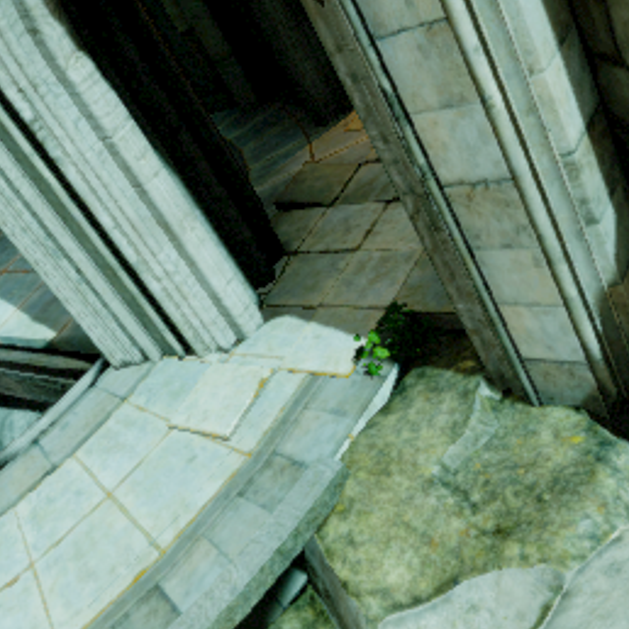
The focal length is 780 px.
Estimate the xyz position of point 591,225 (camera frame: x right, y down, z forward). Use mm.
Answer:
(1489, -506, 4517)

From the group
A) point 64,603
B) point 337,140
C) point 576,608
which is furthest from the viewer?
point 337,140

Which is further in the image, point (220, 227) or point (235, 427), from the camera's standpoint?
point (220, 227)

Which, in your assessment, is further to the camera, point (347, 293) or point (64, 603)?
point (347, 293)

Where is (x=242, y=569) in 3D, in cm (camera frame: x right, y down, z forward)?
(-53, 173, 541)

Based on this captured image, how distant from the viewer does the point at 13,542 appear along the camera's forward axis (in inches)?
271

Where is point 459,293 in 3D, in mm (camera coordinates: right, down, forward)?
(925, -153, 5352)

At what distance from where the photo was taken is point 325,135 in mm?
10369

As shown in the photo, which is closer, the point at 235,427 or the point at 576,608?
the point at 576,608

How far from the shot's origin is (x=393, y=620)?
16.5 ft

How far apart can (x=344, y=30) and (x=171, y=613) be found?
404cm

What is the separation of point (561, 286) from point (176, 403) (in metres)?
3.96

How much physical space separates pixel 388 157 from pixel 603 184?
118cm

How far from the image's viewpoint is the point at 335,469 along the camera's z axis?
5721 millimetres

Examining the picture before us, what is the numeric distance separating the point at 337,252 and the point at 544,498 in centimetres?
369

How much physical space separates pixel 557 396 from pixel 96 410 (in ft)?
15.0

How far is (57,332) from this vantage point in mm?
9823

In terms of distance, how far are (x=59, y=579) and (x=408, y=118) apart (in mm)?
4591

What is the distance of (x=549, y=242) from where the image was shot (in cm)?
447

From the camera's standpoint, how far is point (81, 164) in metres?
6.40

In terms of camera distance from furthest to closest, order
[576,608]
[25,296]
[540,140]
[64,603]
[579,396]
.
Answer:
[25,296]
[64,603]
[579,396]
[576,608]
[540,140]

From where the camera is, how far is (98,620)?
5.76 meters

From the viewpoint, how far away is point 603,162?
452 cm
